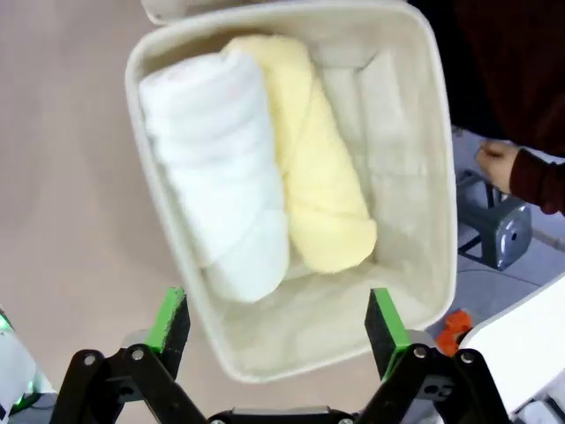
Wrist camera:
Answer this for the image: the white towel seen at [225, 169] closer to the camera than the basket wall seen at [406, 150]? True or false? True
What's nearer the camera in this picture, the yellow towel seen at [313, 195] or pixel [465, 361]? Pixel [465, 361]
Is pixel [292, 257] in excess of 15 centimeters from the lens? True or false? True
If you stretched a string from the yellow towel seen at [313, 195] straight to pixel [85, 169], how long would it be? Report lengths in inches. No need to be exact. Around 9 inches
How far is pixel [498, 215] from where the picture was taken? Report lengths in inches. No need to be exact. Around 43 inches
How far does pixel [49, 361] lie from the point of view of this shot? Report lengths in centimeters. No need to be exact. Around 33 centimeters
